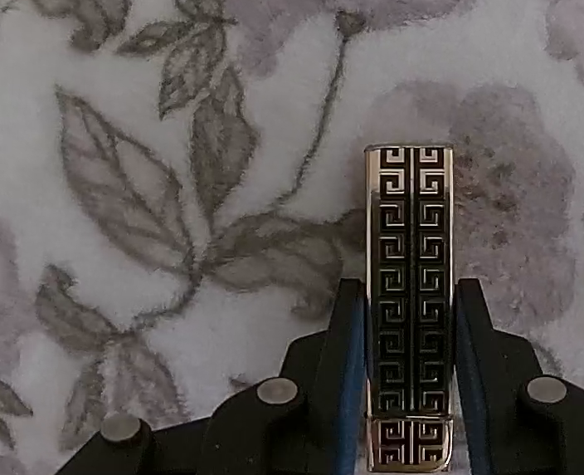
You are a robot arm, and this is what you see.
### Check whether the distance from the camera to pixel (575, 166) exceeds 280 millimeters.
No.

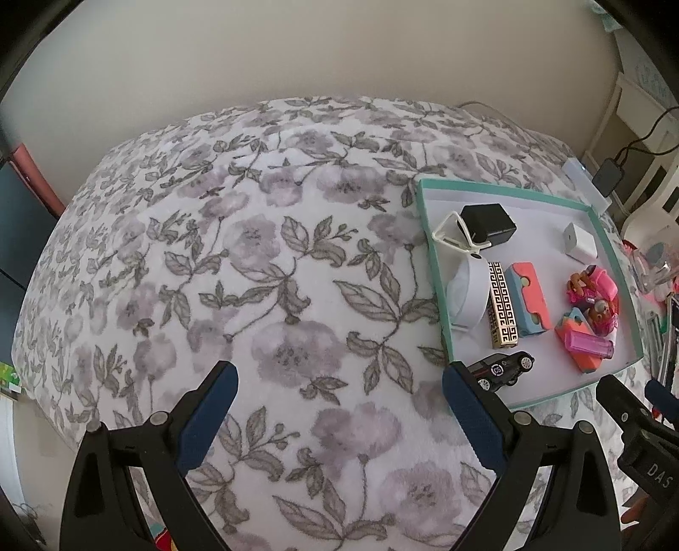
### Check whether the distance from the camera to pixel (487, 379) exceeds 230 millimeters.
No.

